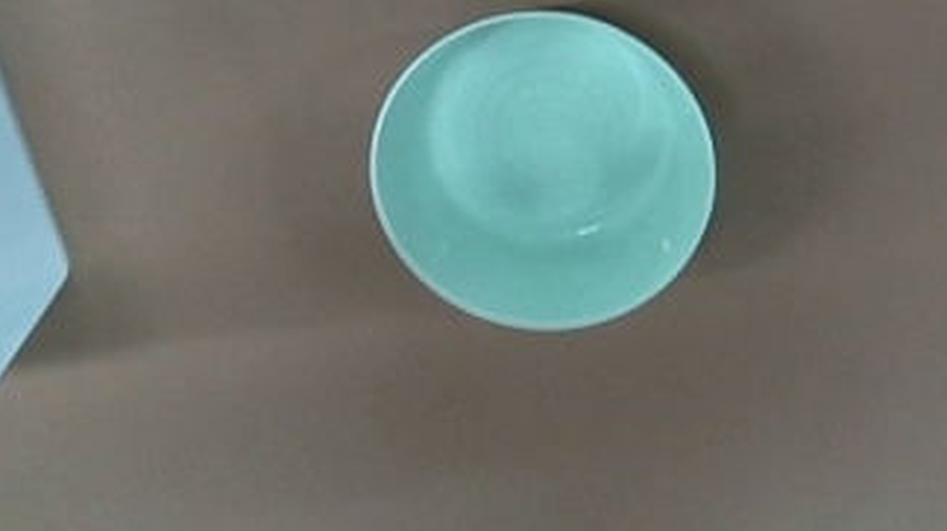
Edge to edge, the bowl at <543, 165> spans 12.5 cm.
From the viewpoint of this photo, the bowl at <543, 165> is 44.4 cm away.
